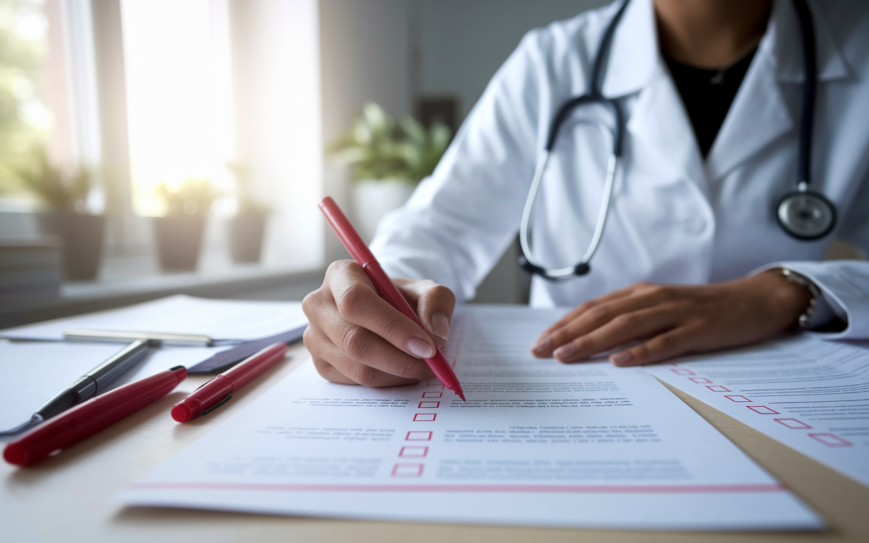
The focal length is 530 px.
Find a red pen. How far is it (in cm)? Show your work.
Pixel: (384, 285)
Edges: (323, 198), (464, 398)
Span in the image = √((464 - 323)² + (398 - 198)²) = 245 px
Actual span ≈ 10.0 cm
Distance from the camera = focal length · actual span / span in the image = 530 · 10.0 / 245 = 21.6 cm
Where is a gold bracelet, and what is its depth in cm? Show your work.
Pixel: (806, 287)
Edges: (785, 267), (810, 317)
Span in the image = √((810 - 785)² + (317 - 267)²) = 56 px
Actual span ≈ 3.1 cm
Distance from the camera = focal length · actual span / span in the image = 530 · 3.1 / 56 = 29.3 cm
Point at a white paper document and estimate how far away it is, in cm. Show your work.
Pixel: (478, 447)
Edges: (134, 484), (822, 520)
Span in the image = √((822 - 134)² + (520 - 484)²) = 689 px
Actual span ≈ 19.9 cm
Distance from the camera = focal length · actual span / span in the image = 530 · 19.9 / 689 = 15.3 cm
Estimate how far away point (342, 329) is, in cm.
20.6
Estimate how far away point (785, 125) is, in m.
0.374
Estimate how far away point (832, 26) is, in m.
0.405
